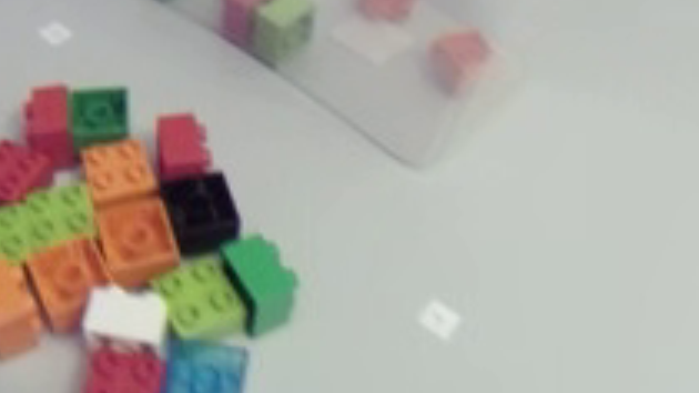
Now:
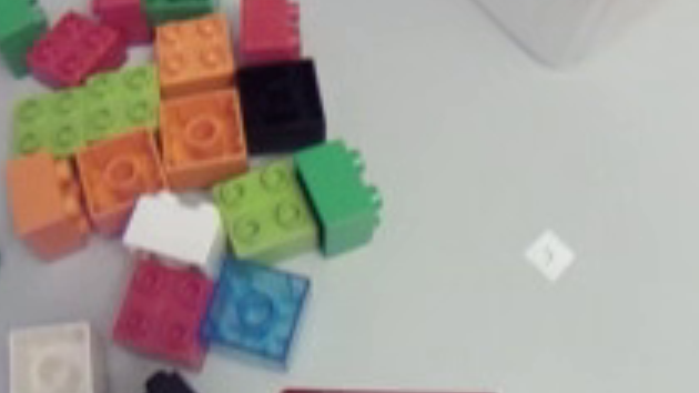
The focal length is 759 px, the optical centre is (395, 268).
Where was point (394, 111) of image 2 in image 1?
[291, 213]
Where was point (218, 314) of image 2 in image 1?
[169, 392]
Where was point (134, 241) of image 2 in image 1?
[94, 328]
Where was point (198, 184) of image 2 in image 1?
[138, 280]
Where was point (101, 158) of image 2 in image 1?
[49, 262]
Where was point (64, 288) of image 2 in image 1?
[23, 381]
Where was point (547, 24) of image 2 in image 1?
[412, 129]
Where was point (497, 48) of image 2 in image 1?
[370, 155]
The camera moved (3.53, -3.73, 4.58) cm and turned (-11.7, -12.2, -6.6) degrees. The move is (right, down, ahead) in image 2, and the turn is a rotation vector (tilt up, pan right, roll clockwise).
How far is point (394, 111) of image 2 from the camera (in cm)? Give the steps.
Match in image 1: (291, 213)
Lens distortion: small
With the camera's turn undone = (291, 213) rotated by (11.7, 12.2, 6.6) degrees = (469, 50)
Shift in x = 469 − 394 = 75 px
Pixels from centre = 469 − 395 = 74 px
Depth = (focal length × move right − pixels from centre × move ahead) ÷ shift = (759 × 3.53 − 74 × 4.58) ÷ 75 = (2679.27 − 338.92) ÷ 75 = 2340.35 ÷ 75 = 31.2 cm
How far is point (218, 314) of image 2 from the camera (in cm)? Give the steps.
Match in image 1: (169, 392)
Lens distortion: too large to triangulate
Depth by eye ≈ 25.9 cm
